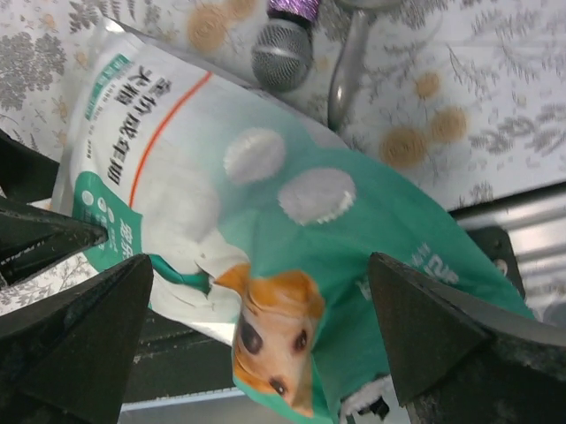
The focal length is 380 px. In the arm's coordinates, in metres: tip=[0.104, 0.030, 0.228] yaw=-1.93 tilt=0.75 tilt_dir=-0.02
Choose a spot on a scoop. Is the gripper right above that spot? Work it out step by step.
Scoop: at (342, 94)
Spot straight below the gripper: (296, 230)
Offset right in the image ≈ 0.010 m
Offset up in the image ≈ 0.086 m
Image right, in the arm's axes = (cos(yaw), sin(yaw)) = (cos(-1.93), sin(-1.93)) = (-0.352, -0.936)
Image up, in the arm's axes = (-sin(yaw), cos(yaw)) = (0.936, -0.352)
Move = offset right × image right + offset up × image up = 0.010 × (-0.352, -0.936) + 0.086 × (0.936, -0.352) = (0.077, -0.040) m
New position = tip + move = (0.104, 0.030) + (0.077, -0.040) = (0.181, -0.010) m
Distance to move = √(0.077² + (-0.040)²) = 0.087 m
Lined up (within 0.02 m)? 0.087 ≥ 0.02, so no
